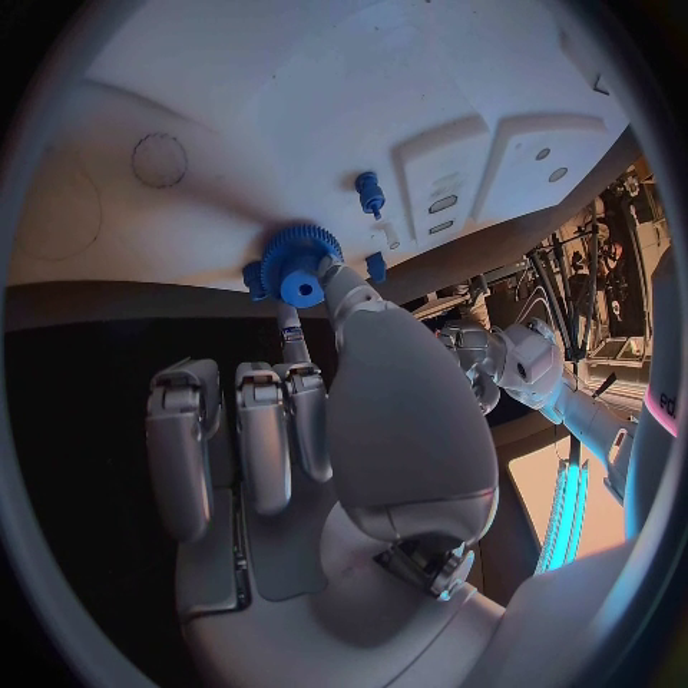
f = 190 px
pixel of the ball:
ball not found
